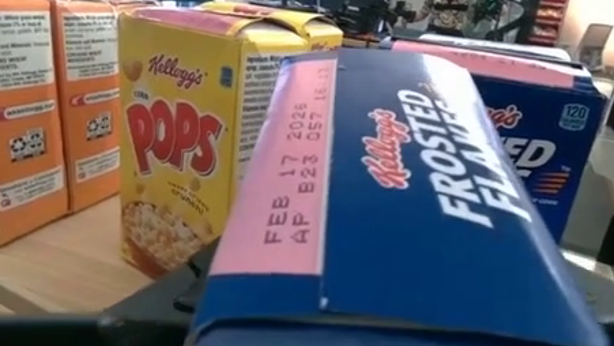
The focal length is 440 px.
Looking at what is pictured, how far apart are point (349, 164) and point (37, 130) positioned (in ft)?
0.708

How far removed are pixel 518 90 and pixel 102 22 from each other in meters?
0.220

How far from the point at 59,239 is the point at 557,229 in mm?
238

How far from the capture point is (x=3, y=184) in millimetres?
221

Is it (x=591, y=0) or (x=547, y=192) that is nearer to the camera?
(x=547, y=192)

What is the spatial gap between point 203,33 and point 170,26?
0.061 feet

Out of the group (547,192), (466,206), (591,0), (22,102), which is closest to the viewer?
(466,206)

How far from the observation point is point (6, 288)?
20.7 centimetres

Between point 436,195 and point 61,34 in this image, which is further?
point 61,34

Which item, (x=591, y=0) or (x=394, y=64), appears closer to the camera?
(x=394, y=64)

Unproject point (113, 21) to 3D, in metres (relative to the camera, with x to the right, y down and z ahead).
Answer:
(-0.111, -0.087, 0.251)

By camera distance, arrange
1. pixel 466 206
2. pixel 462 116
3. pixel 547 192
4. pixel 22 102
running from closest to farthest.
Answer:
1. pixel 466 206
2. pixel 462 116
3. pixel 547 192
4. pixel 22 102

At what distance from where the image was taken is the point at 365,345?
4.5cm

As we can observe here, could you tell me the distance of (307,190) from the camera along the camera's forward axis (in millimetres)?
65

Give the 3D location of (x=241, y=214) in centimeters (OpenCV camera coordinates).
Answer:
(-0.9, 0.6, 6.3)

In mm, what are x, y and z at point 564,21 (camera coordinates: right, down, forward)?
(2574, -1518, 4210)

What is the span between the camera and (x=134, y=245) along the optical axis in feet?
0.726

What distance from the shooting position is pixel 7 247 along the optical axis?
0.232 meters

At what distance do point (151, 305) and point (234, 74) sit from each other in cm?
11.2

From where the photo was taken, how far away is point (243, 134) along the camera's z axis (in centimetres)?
16.9

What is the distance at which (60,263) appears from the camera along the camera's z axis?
22.6 cm

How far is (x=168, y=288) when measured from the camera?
6.7 cm

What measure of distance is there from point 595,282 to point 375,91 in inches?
1.98
